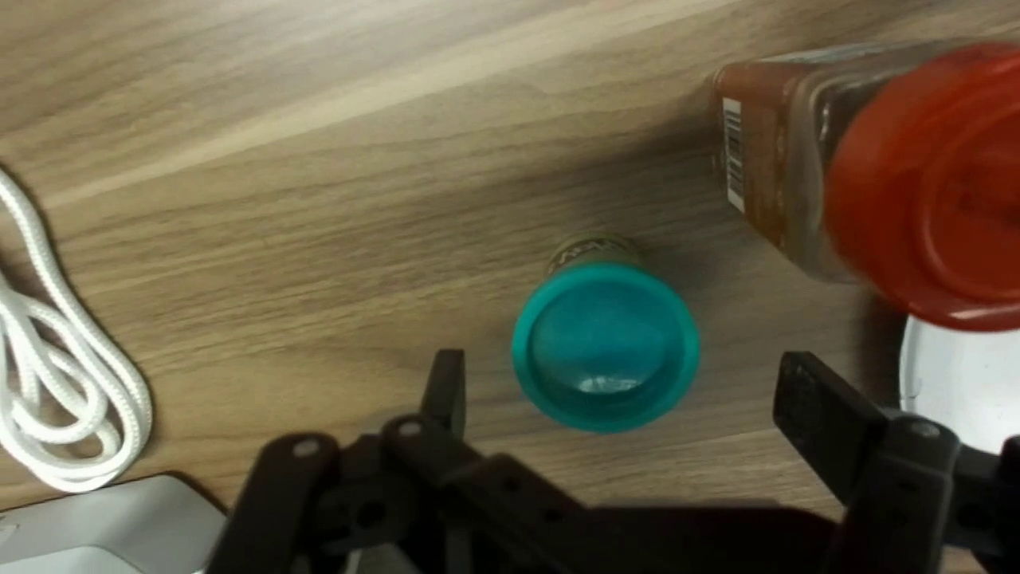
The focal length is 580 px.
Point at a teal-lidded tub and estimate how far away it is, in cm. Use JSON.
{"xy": [606, 346], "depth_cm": 16.1}
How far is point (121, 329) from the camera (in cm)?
23.3
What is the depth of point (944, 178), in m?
0.084
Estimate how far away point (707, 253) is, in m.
0.201
